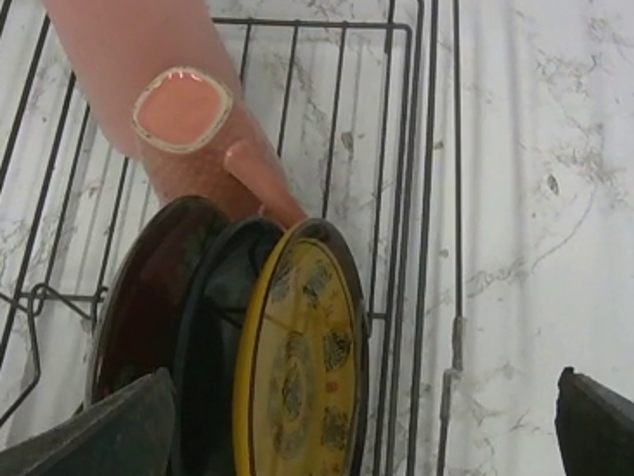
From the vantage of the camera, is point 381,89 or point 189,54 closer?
point 189,54

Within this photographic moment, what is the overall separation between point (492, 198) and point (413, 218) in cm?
5.0

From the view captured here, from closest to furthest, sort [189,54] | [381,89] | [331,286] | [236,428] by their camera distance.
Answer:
[236,428] < [331,286] < [189,54] < [381,89]

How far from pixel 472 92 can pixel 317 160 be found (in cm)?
10.9

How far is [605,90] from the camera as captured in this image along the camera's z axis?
427 millimetres

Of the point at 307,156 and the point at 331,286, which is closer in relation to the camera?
the point at 331,286

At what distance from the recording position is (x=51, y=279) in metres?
0.410

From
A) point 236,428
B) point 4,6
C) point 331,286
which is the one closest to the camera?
point 236,428

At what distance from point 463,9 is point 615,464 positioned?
1.337 feet

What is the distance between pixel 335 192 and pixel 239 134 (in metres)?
0.107

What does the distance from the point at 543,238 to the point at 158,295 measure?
0.790 ft

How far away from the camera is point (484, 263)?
0.386m

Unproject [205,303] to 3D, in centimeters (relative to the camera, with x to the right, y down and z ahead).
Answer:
(-3.9, 2.4, 24.4)

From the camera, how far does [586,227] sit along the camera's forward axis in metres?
0.389

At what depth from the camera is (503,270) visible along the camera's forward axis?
38.4 centimetres

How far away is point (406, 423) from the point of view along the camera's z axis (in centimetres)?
35.4

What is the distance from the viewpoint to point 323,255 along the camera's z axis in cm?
29.6

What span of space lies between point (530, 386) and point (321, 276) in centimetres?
14.3

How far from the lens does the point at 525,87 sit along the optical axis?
433 mm

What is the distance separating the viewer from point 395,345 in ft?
1.213

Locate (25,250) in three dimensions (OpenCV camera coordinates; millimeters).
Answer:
(-173, 8, 419)

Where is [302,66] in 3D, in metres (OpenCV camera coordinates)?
(-0.008, -0.111, 0.456)

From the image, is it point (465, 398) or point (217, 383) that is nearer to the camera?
point (217, 383)
